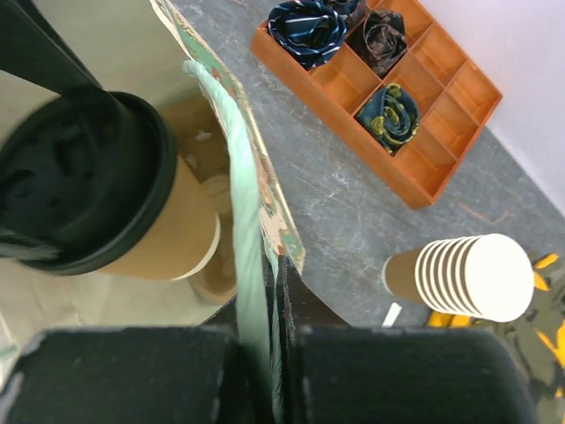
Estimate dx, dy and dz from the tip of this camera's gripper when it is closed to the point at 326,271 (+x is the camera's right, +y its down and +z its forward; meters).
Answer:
(0.064, 0.060, 0.328)

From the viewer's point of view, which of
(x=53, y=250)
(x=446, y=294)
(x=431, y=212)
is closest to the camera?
(x=53, y=250)

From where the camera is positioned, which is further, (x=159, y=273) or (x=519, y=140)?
(x=519, y=140)

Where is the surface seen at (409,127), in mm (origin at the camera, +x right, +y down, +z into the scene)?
(184, -122, 493)

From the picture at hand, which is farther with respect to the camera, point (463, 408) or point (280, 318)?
point (280, 318)

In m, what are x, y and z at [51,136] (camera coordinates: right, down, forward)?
(-0.101, -0.034, 0.150)

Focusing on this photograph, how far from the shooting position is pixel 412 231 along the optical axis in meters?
0.534

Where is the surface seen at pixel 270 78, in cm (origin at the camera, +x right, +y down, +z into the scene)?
(-1.5, -19.6, 50.1)

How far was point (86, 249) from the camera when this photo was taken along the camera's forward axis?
13.6cm

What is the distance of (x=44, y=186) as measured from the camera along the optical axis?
140 mm

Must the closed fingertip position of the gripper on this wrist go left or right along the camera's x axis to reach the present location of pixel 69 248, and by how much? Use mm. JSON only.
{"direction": "left", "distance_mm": 81}

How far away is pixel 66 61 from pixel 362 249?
0.432 meters

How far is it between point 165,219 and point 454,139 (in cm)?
56.4

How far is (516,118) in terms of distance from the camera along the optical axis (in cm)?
59.5

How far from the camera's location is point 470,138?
54.9 cm

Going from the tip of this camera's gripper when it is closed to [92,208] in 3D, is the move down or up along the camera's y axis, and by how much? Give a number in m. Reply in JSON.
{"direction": "up", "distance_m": 0.023}

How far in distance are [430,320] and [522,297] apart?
0.561ft

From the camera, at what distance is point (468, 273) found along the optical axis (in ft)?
1.127

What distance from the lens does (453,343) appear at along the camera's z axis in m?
0.033

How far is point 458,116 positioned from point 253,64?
0.341 metres

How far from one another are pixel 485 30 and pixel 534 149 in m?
0.232

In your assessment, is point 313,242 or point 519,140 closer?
point 313,242

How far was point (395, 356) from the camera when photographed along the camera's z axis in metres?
0.032

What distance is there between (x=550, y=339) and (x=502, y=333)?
0.320 ft

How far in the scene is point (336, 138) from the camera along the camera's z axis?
519 mm

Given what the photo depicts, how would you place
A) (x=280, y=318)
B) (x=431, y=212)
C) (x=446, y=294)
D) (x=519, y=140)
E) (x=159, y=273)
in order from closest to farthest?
(x=280, y=318)
(x=159, y=273)
(x=446, y=294)
(x=431, y=212)
(x=519, y=140)

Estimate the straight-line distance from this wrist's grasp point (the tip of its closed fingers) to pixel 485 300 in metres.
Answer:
0.290
